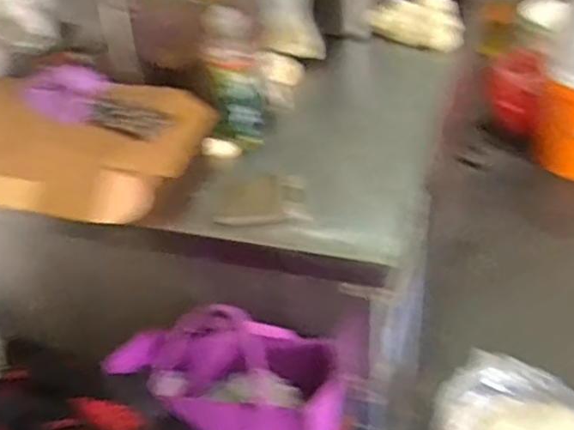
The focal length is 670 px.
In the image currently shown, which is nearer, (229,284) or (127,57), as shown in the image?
(229,284)

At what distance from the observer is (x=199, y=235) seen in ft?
3.21

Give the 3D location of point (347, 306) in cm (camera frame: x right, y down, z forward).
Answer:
(9.9, 14.8, 107.7)

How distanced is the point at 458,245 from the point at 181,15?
1540mm

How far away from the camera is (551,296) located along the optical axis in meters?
2.22

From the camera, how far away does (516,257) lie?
227.6cm

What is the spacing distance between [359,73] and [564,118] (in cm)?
106.9

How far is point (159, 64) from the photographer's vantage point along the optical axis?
1199mm

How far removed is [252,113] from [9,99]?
38.5cm

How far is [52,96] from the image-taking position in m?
1.08

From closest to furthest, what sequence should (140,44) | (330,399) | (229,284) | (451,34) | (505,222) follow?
(330,399) → (229,284) → (140,44) → (451,34) → (505,222)

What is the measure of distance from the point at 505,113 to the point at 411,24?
1.20 metres

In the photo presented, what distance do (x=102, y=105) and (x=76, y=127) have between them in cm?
8.3

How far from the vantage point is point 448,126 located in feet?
8.63

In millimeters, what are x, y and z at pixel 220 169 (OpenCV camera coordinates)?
(-110, -75, 1127)

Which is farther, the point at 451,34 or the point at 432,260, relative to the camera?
the point at 432,260

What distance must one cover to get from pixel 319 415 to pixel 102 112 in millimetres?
580

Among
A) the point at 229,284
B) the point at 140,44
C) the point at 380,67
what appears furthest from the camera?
the point at 380,67

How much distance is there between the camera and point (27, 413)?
791 millimetres

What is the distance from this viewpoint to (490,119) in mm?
2571

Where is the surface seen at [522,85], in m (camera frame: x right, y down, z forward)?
(0.827, -0.453, 2.365)

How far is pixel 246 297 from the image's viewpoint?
1097 millimetres

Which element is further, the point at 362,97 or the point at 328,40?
the point at 362,97
